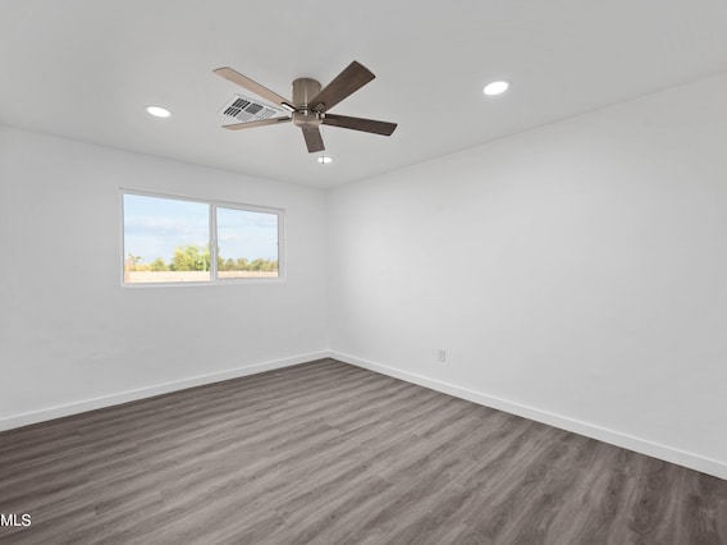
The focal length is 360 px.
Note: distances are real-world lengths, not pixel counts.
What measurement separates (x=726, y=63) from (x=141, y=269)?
16.0 feet

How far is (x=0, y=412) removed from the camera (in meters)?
2.81

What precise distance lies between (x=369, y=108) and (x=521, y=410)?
9.44ft

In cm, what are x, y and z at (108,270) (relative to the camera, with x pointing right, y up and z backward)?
(-249, 2, -336)

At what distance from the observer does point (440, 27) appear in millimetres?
1802

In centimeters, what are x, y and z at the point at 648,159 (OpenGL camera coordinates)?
(200, 80, -259)

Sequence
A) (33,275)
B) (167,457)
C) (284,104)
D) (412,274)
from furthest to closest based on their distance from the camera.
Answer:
(412,274), (33,275), (167,457), (284,104)

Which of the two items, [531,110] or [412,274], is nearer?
[531,110]

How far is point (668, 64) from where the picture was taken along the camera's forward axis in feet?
7.20

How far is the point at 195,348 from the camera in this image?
13.0 feet

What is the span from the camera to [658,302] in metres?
2.56

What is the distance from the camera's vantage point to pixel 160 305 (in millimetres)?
3711

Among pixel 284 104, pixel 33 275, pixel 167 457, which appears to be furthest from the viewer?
pixel 33 275

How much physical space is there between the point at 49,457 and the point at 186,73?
279cm

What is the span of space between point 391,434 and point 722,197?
276 cm

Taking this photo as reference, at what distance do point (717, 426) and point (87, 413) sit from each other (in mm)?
4849

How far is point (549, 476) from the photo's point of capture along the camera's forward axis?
91.9 inches

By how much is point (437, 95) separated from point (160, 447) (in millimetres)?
3256

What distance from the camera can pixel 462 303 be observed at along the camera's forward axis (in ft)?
12.1

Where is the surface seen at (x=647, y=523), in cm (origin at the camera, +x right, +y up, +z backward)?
(149, -133, -194)

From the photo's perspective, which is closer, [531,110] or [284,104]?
[284,104]

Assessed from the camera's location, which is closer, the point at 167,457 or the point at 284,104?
the point at 284,104

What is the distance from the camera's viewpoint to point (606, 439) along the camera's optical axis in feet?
9.12
